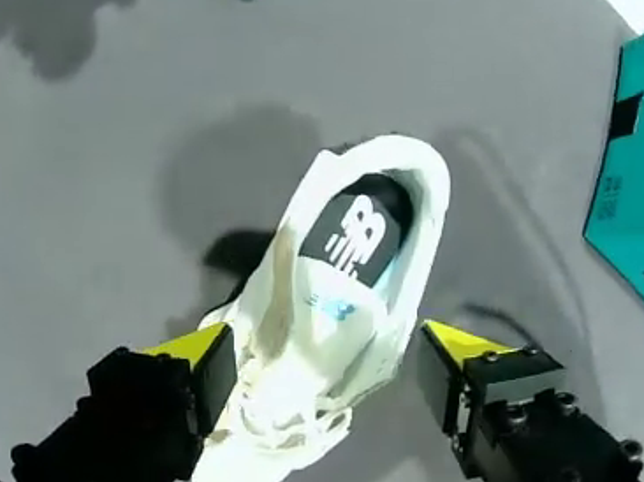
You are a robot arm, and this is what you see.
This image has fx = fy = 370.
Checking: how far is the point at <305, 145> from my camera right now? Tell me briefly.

28.1 cm.

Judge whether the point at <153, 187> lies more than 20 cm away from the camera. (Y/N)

Y

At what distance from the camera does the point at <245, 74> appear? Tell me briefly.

Maybe 27.3 cm.

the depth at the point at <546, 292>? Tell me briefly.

Depth: 31.8 cm.

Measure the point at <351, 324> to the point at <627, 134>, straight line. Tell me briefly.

Straight line: 37.3 cm.

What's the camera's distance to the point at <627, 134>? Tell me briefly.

Close to 29.9 cm.

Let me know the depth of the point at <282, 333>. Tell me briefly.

Around 18.0 cm.

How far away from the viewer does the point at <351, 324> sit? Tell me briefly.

Estimated at 19.1 cm.

